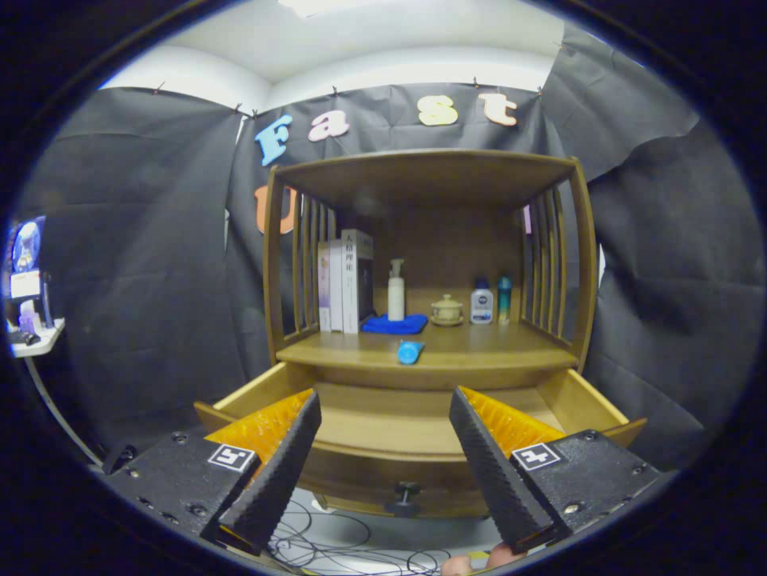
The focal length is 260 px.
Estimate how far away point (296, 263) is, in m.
0.510
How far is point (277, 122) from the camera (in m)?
1.124
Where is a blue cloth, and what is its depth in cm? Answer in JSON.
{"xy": [376, 325], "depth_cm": 59.5}
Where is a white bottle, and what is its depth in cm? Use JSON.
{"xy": [398, 261], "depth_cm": 67.8}
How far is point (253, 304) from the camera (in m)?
1.133
